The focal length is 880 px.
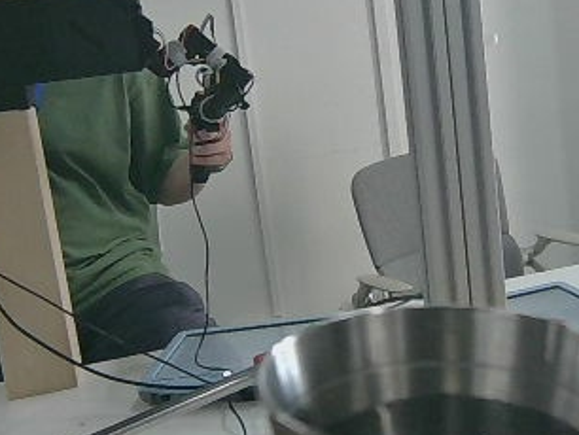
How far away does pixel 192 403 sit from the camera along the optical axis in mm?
992

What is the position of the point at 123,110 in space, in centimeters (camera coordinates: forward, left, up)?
(165.1, 30.3, 19.7)

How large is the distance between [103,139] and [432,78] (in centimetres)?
106.4

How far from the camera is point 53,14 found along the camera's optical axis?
1.209 meters

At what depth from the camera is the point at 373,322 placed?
27.0 cm

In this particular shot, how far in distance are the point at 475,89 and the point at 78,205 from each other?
3.549 ft

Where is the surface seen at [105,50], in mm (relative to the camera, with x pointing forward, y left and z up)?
(1234, 252, 231)

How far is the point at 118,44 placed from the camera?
1237mm

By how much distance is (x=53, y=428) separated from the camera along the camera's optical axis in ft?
3.707

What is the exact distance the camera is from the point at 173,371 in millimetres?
1192

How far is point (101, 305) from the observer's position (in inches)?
60.04

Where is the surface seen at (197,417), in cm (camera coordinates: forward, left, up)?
(107.6, 10.9, -23.9)

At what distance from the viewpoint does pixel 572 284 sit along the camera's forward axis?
1405 mm

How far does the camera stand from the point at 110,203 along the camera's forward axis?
165.8 cm

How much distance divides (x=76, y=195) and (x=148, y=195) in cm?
14.2

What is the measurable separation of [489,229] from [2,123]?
767 mm
